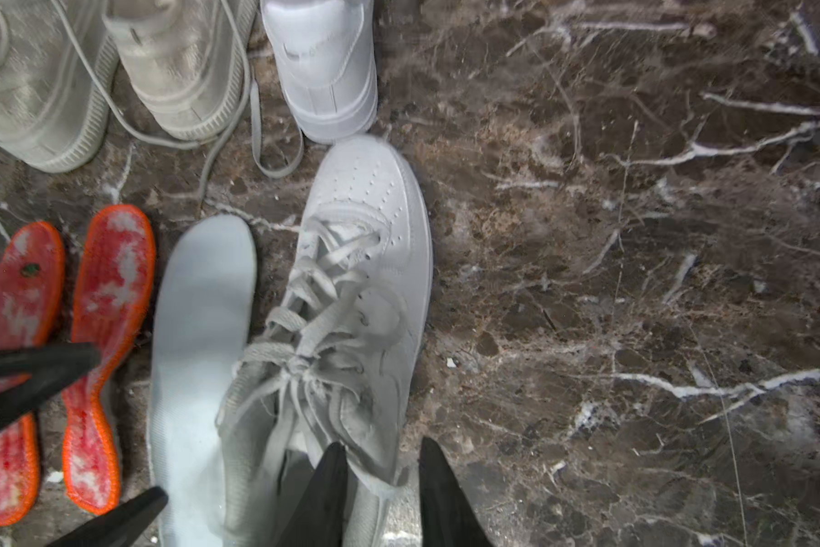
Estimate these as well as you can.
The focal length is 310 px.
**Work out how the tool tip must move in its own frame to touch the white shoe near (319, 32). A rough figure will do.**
Left by 4 cm, then up by 13 cm, then forward by 16 cm

